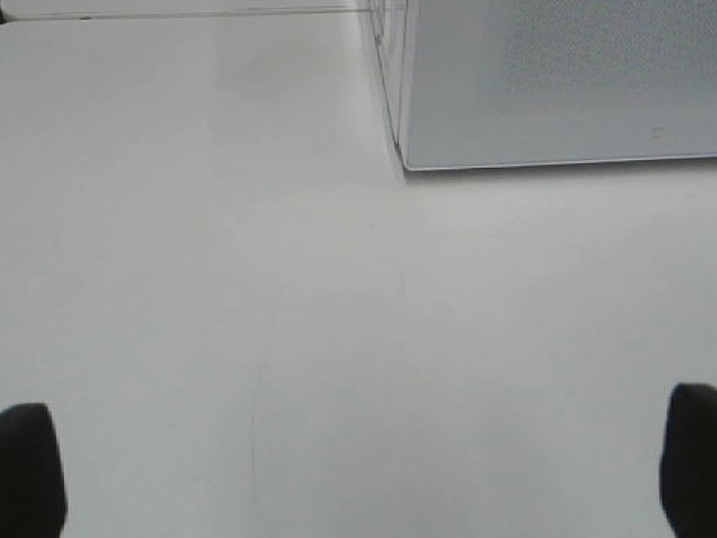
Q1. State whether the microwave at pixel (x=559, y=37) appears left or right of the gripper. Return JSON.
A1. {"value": "right"}

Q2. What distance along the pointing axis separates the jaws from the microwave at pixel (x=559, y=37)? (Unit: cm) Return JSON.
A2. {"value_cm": 38.0}

